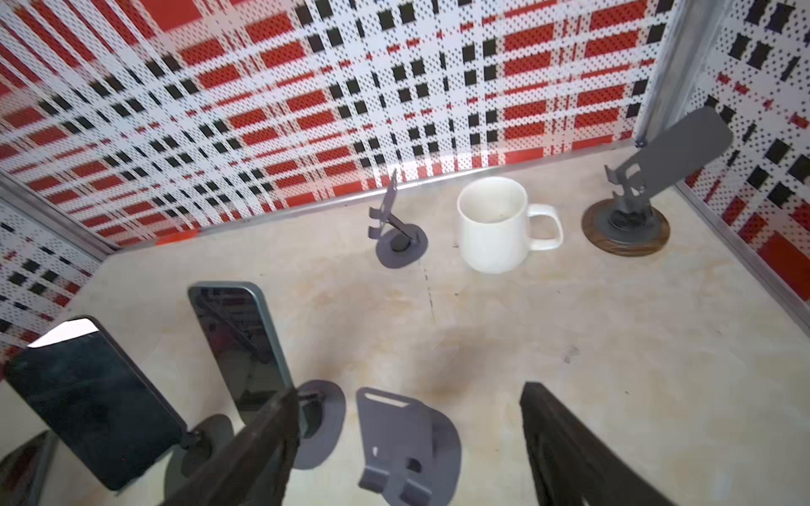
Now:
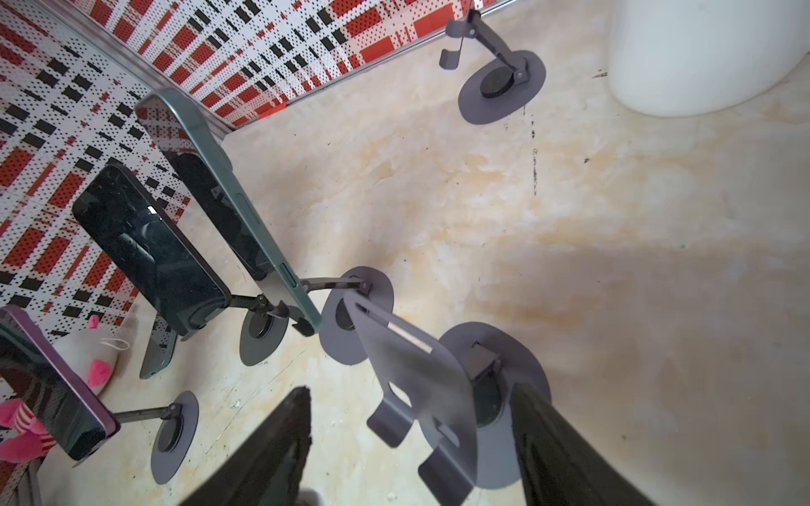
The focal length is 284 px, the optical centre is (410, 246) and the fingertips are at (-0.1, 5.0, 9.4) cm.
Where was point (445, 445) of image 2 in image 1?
[412, 478]
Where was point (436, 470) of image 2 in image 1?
[408, 496]
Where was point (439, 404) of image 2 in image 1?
[414, 446]
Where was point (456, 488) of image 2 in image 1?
[421, 501]
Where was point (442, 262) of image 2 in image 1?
[380, 366]
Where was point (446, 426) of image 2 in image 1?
[415, 460]
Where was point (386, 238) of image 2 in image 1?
[332, 353]
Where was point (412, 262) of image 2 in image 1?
[357, 370]
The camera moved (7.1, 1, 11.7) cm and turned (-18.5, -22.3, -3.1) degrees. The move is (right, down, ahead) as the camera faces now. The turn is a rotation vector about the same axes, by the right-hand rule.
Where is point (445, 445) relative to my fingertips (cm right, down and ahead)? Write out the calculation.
Same point in image 1: (412, 478)
Lens distortion: small, but non-square pixels can throw off triangulation
Depth by eye ≈ 12.8 cm
Right of the camera ≈ 1.6 cm
Down from the camera ≈ 8.4 cm
Offset = (right, down, depth) - fingertips = (1.6, 8.4, 12.8) - (-0.1, 5.0, 9.4) = (1.7, 3.4, 3.4) cm
If I closed now, would that point be between the fingertips? no
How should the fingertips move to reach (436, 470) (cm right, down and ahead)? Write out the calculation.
Same point in image 1: (408, 496)
Lens distortion: small, but non-square pixels can throw off triangulation
Depth by eye ≈ 12.4 cm
Right of the camera ≈ 1.1 cm
Down from the camera ≈ 9.2 cm
Offset = (right, down, depth) - fingertips = (1.1, 9.2, 12.4) - (-0.1, 5.0, 9.4) = (1.2, 4.2, 3.0) cm
If I closed now, would that point be between the fingertips? no
